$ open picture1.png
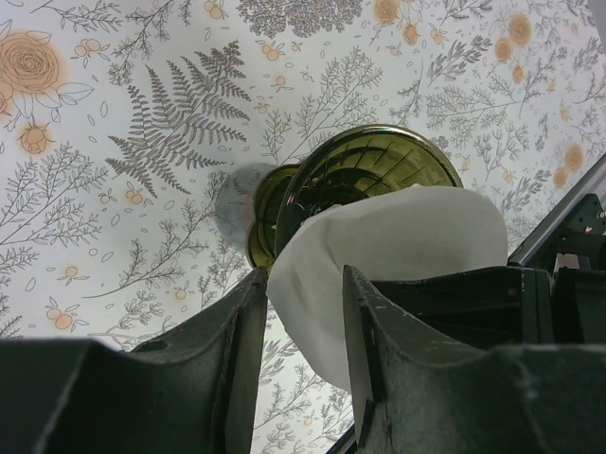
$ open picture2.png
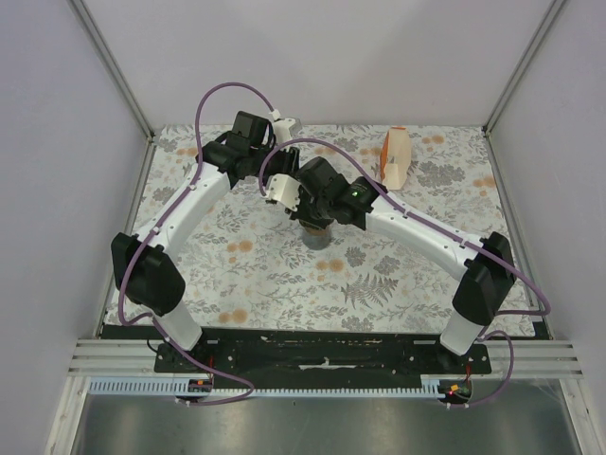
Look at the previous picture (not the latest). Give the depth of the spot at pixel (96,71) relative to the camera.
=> 29.4 cm
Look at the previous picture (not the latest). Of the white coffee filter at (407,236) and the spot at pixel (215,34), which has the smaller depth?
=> the white coffee filter at (407,236)
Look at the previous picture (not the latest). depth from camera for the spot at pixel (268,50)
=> 34.6 cm
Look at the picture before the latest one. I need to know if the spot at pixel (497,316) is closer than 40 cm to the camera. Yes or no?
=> yes
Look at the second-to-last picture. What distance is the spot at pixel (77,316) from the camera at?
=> 30.6 cm
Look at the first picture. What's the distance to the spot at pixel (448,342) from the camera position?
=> 7.6 cm
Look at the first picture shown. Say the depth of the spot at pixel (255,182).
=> 35.4 cm
